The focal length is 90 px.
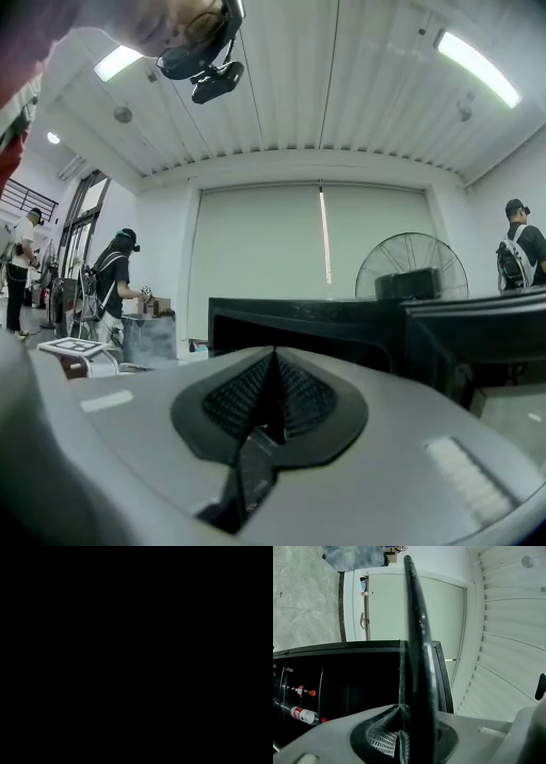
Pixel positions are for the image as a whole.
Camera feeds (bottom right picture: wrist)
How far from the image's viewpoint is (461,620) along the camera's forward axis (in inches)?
70.31

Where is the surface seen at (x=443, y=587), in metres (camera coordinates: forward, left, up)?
(1.518, -0.730, 1.400)

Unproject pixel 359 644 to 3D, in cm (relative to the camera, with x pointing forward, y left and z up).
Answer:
(17.5, 11.1, 2.6)

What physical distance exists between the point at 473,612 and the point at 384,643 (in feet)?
7.247

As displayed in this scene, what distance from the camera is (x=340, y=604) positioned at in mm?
1074

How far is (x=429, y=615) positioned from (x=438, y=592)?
542 mm

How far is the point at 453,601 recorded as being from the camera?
5.373ft

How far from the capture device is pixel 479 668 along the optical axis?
1.740 m

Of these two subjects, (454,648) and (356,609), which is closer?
(356,609)

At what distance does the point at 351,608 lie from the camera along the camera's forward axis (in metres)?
1.153

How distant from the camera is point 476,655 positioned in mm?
1790

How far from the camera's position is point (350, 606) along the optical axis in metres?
1.139

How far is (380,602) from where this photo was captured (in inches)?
54.55

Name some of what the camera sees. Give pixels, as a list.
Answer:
- dark shelf [378,673]

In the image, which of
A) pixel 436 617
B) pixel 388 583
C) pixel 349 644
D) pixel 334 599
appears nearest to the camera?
pixel 349 644

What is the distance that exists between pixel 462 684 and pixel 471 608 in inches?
70.62

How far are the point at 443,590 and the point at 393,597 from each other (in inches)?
40.51
